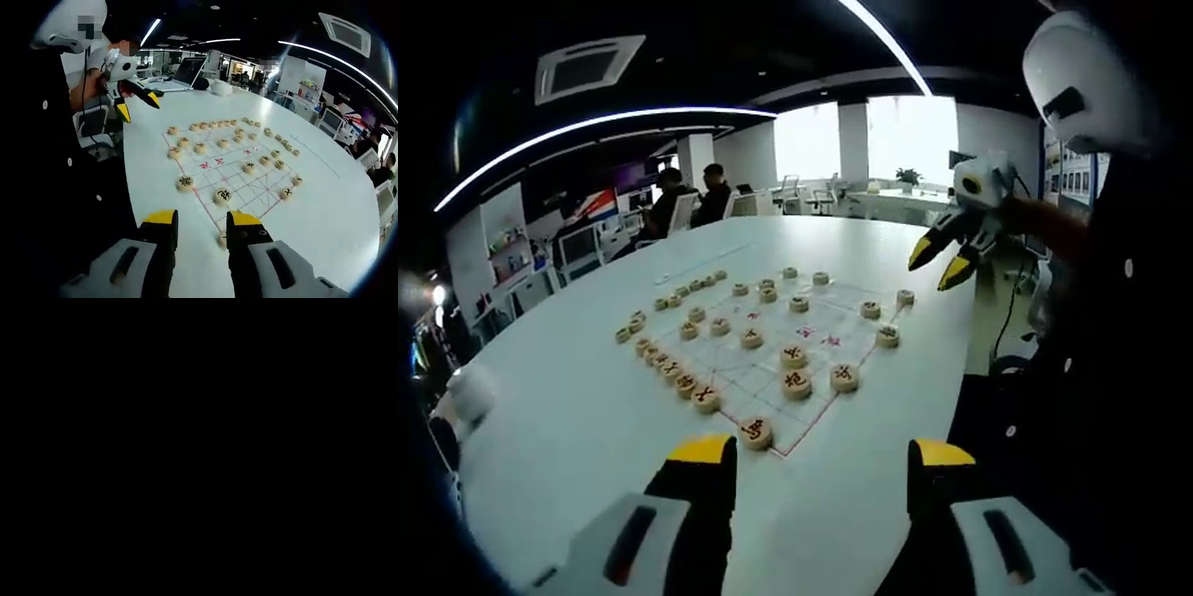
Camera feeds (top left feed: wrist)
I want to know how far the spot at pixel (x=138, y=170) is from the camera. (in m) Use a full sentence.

The depth of the spot at pixel (x=138, y=170) is 0.217 metres.

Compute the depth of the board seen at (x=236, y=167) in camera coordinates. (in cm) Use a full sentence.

The estimated depth of the board seen at (x=236, y=167) from the camera is 25.9 centimetres.

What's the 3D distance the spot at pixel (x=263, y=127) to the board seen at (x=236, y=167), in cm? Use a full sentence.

The distance of the spot at pixel (x=263, y=127) from the board seen at (x=236, y=167) is about 29.7 centimetres.

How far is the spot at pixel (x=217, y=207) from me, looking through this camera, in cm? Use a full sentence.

The spot at pixel (x=217, y=207) lies at roughly 18.2 centimetres from the camera.

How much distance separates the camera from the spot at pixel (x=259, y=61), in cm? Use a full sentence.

In camera coordinates, the spot at pixel (x=259, y=61) has a depth of 476.4 centimetres.

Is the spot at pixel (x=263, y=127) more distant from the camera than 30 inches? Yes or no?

No

